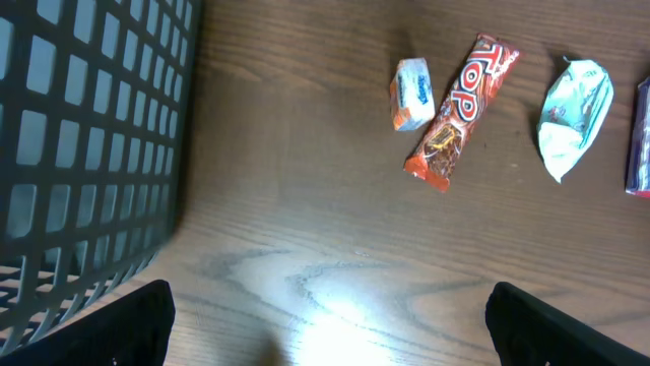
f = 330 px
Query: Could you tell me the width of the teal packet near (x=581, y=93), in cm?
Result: Approximately 5.6 cm
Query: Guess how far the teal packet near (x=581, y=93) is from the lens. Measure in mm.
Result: Approximately 317 mm
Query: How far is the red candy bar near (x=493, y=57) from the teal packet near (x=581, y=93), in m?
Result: Approximately 0.089 m
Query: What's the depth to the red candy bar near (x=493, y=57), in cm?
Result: Approximately 34.0 cm
